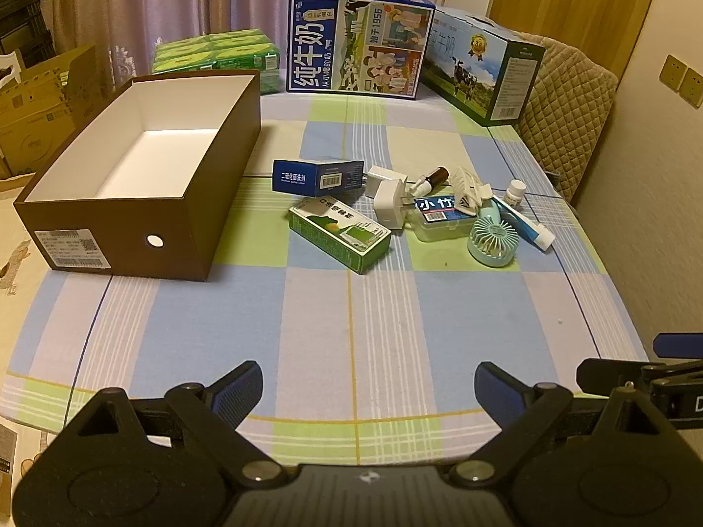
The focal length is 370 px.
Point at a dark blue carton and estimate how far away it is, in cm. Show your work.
Position in the image: (317, 176)
Edge pixels: (317, 197), (318, 161)
Size in the image = √((318 - 317)² + (197 - 161)²) = 36 px
Real size ≈ 4.0 cm
Distance = focal length · real size / size in the image = 370 · 4.0 / 36 = 41.1 cm
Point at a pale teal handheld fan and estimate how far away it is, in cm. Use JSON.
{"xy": [493, 240], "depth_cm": 42.9}
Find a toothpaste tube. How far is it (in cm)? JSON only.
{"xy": [525, 223], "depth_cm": 47.1}
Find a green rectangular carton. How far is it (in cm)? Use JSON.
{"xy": [339, 232], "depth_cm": 40.8}
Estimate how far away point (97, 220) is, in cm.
29.1
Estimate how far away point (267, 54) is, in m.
0.609
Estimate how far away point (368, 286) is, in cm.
40.2
